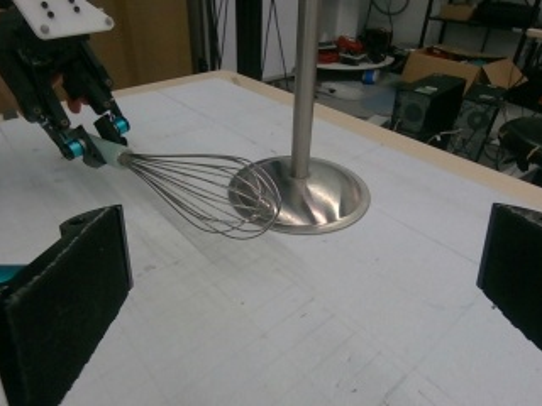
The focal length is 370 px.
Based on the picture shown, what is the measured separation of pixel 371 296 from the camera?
0.895ft

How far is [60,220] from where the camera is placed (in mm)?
341

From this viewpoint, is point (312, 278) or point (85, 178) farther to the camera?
point (85, 178)

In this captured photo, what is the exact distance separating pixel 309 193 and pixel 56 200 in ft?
0.840

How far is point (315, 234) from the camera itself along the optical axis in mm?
331

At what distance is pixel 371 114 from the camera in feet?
7.769

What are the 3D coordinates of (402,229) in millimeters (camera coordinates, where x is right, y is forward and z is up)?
(121, 341, -24)

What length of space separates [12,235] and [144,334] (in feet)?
0.577

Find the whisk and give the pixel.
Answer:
[202, 190]

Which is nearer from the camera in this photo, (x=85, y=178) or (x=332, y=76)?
(x=85, y=178)

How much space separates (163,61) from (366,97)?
1415mm

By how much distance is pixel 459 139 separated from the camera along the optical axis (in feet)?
5.484

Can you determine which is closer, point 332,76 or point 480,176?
point 480,176

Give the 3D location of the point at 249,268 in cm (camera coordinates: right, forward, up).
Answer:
(-1.7, 29.6, -5.2)

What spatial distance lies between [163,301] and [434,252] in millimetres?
224

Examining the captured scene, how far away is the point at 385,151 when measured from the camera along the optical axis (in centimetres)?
47.2

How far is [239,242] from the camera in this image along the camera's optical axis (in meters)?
0.320

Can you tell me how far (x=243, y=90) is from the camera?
664 mm
